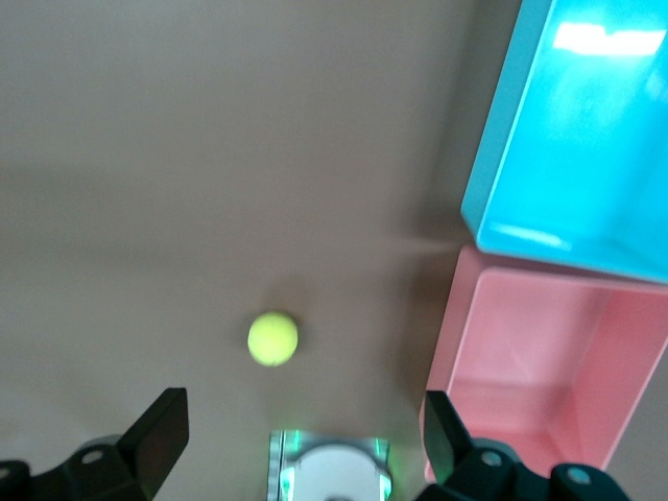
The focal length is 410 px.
gripper aperture needed for the yellow-green tennis ball, in cm? Round it. Format: JSON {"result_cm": 6}
Work out which of the pink bin at pixel x=546, y=359 and the blue bin at pixel x=567, y=188 is closer to the camera. Format: JSON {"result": "blue bin"}
What's the distance between the blue bin at pixel x=567, y=188 and the yellow-green tennis ball at pixel x=272, y=334, in cm? Round it. Format: JSON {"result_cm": 42}
